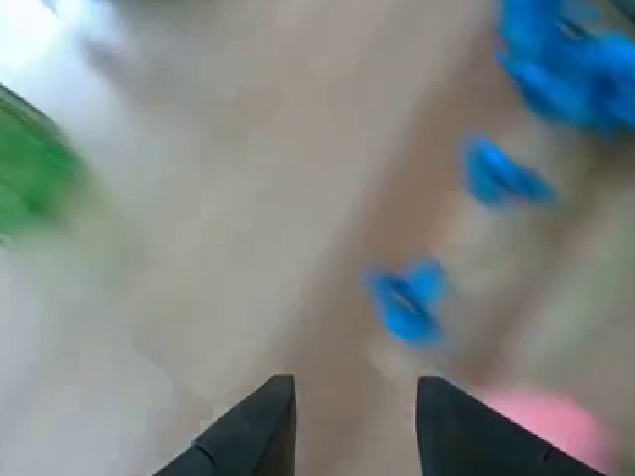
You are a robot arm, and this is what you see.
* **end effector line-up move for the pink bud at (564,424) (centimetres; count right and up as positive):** +8.1, -5.1
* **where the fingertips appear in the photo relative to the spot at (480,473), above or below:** above
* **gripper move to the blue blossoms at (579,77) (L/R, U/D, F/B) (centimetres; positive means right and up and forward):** +8.9, +6.8, +12.4
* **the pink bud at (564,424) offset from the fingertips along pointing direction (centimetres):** 7.6
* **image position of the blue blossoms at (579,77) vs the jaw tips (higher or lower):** higher
